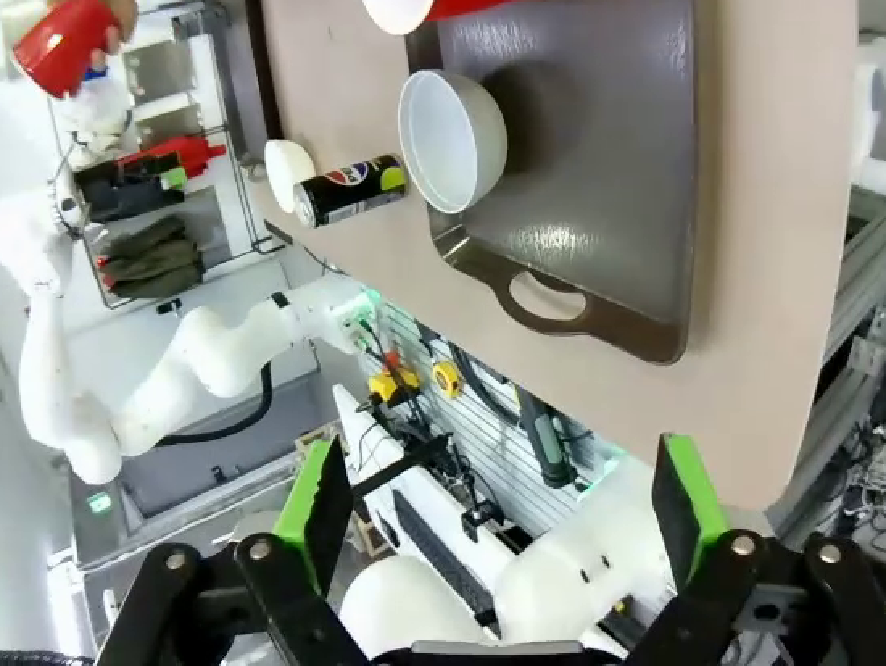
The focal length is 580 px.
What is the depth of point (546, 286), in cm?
47.4
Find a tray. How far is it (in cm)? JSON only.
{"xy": [583, 65], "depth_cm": 36.3}
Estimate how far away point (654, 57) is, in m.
0.317
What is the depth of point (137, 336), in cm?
389.7
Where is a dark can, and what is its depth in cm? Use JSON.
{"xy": [364, 186], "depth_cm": 58.7}
